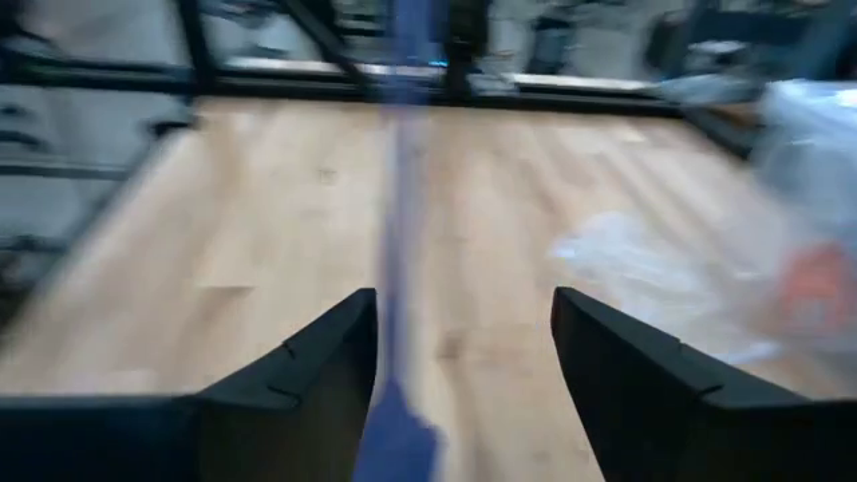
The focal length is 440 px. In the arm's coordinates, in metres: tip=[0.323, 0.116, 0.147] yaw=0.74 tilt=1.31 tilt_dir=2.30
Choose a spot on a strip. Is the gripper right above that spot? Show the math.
Strip: pixel (399, 229)
Spot straight below the gripper: below the picture
Offset right in the picture ≈ -0.028 m
Offset up in the picture ≈ 0.253 m
Picture right, in the arm's axes = (cos(yaw), sin(yaw)) = (cos(0.74), sin(0.74)) = (0.738, 0.674)
Picture up, in the arm's axes = (-sin(yaw), cos(yaw)) = (-0.674, 0.738)
Move = offset right × picture right + offset up × picture up = -0.028 × (0.738, 0.674) + 0.253 × (-0.674, 0.738) = (-0.191, 0.168) m
Goal = tip + move = (0.323, 0.116) + (-0.191, 0.168) = (0.132, 0.284) m
Distance to move = √((-0.191)² + 0.168²) = 0.254 m
Lined up (within 0.02 m)? 0.254 ≥ 0.02, so no
